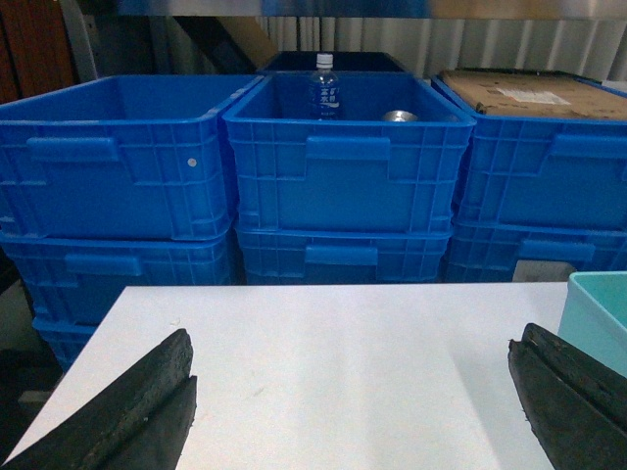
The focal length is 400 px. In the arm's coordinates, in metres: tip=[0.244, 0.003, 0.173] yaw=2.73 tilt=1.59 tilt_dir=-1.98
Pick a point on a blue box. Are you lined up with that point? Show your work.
Blue box: pixel (356, 173)
Where the gripper would land if lowered straight down: below the image
Gap right in the image ≈ 0.038 m
Gap up in the image ≈ 0.419 m
Image right, in the arm's axes = (cos(yaw), sin(yaw)) = (cos(2.73), sin(2.73)) = (-0.916, 0.400)
Image up, in the arm's axes = (-sin(yaw), cos(yaw)) = (-0.400, -0.916)
Move = gap right × image right + gap up × image up = 0.038 × (-0.916, 0.400) + 0.419 × (-0.400, -0.916) = (-0.202, -0.369) m
Goal = tip + move = (0.244, 0.003) + (-0.202, -0.369) = (0.042, -0.366) m
Length of the move = √((-0.202)² + (-0.369)²) = 0.421 m
Lined up (within 0.02 m)? 0.421 ≥ 0.02, so no
